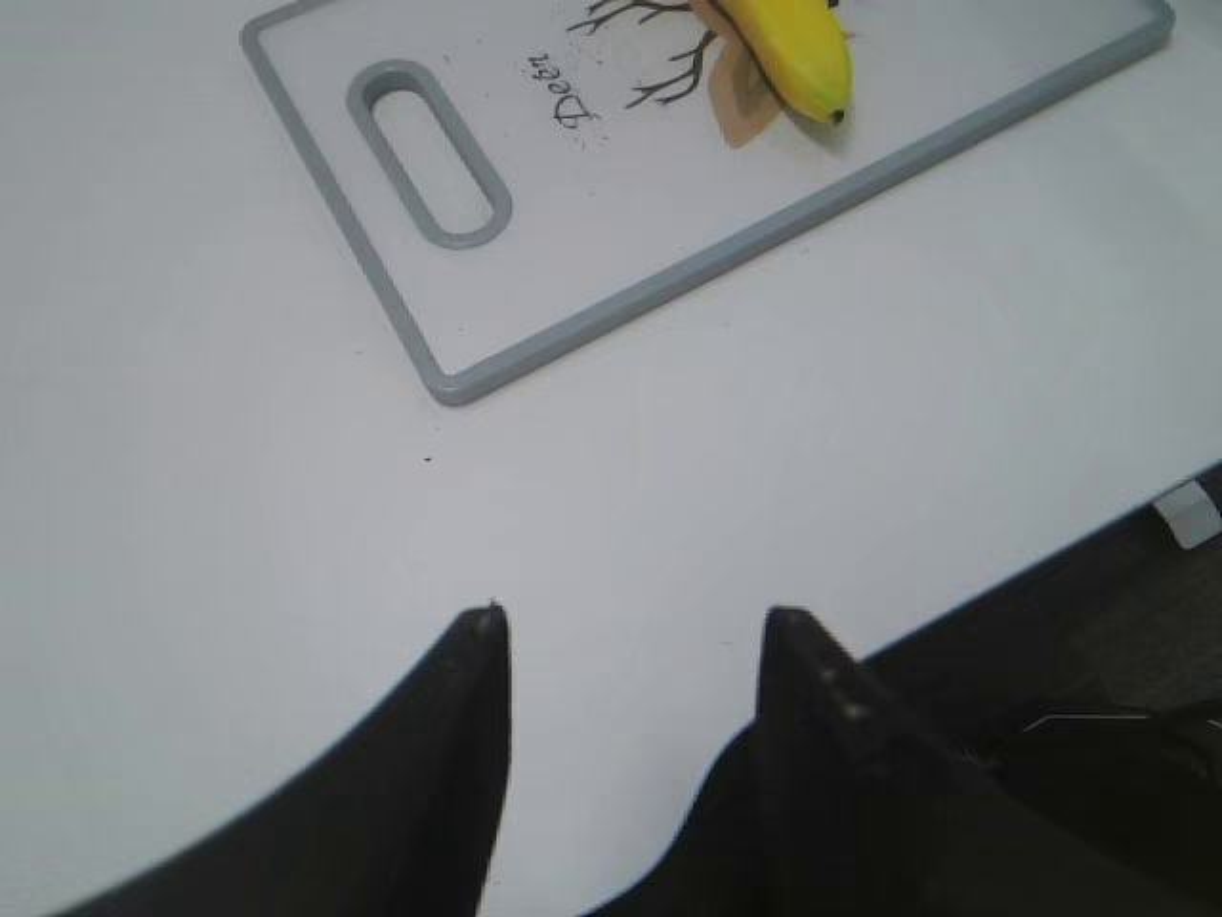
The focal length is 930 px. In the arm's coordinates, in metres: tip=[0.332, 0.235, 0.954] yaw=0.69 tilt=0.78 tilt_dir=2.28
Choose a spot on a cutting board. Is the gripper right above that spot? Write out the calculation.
Cutting board: pixel (583, 209)
Where the gripper would land: (634, 782)
Error right in the picture ≈ -0.023 m
Error up in the picture ≈ 0.221 m
Picture right, in the arm's axes = (cos(yaw), sin(yaw)) = (cos(0.69), sin(0.69)) = (0.771, 0.637)
Picture up, in the arm's axes = (-sin(yaw), cos(yaw)) = (-0.637, 0.771)
Move = error right · picture right + error up · picture up = -0.023 · (0.771, 0.637) + 0.221 · (-0.637, 0.771) = (-0.159, 0.156) m
New position = tip + move = (0.332, 0.235) + (-0.159, 0.156) = (0.173, 0.391) m
Distance to move = √((-0.159)² + 0.156²) = 0.223 m
Lined up (within 0.02 m)? 0.223 ≥ 0.02, so no
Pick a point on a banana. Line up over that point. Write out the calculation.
Banana: pixel (795, 39)
Where the gripper would land: (634, 782)
Error right in the picture ≈ 0.063 m
Error up in the picture ≈ 0.282 m
Picture right, in the arm's axes = (cos(yaw), sin(yaw)) = (cos(0.69), sin(0.69)) = (0.771, 0.637)
Picture up, in the arm's axes = (-sin(yaw), cos(yaw)) = (-0.637, 0.771)
Move = error right · picture right + error up · picture up = 0.063 · (0.771, 0.637) + 0.282 · (-0.637, 0.771) = (-0.131, 0.258) m
New position = tip + move = (0.332, 0.235) + (-0.131, 0.258) = (0.201, 0.493) m
Distance to move = √((-0.131)² + 0.258²) = 0.289 m
Lined up before the move (within 0.02 m)? 0.289 ≥ 0.02, so no
